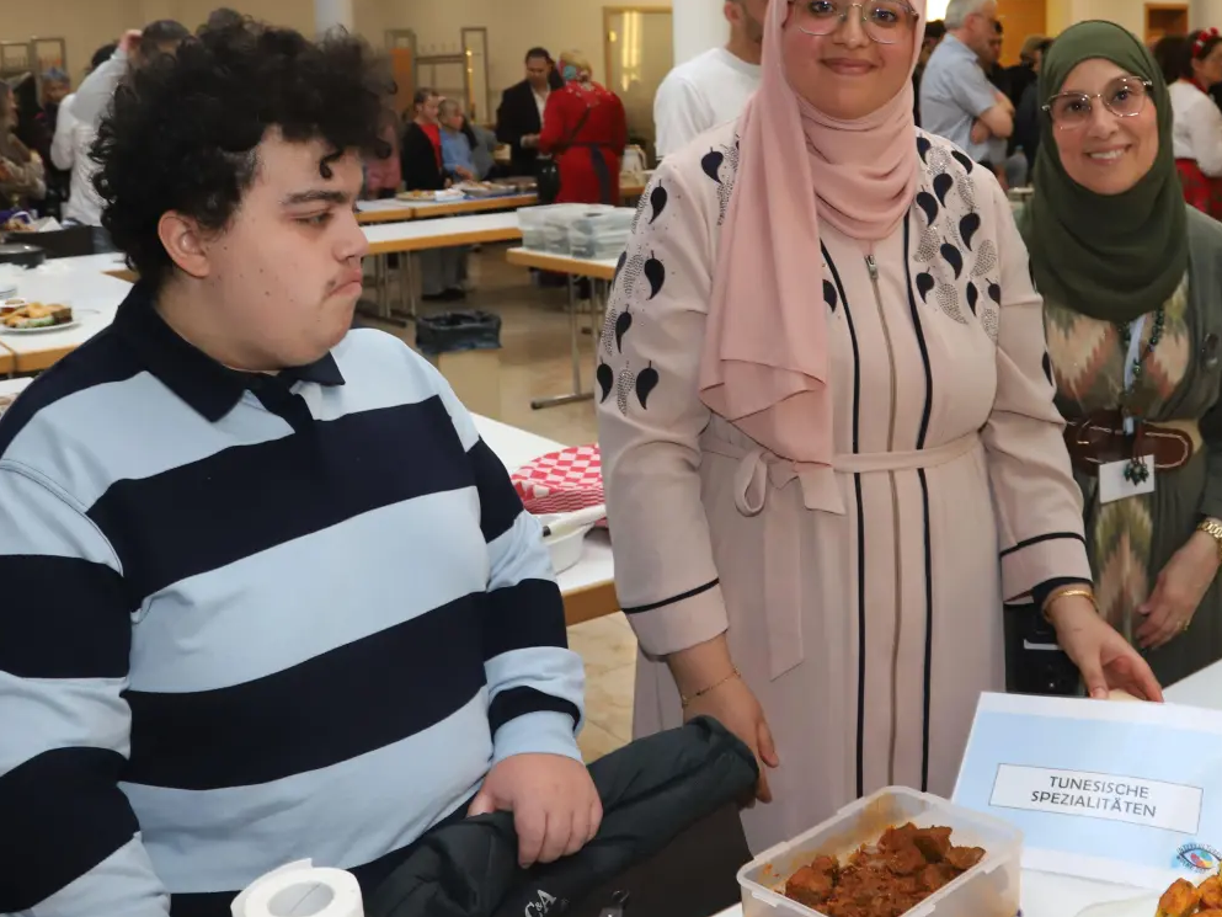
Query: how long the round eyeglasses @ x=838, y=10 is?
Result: 0.5 ft.
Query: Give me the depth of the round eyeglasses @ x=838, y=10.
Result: 7.3 ft.
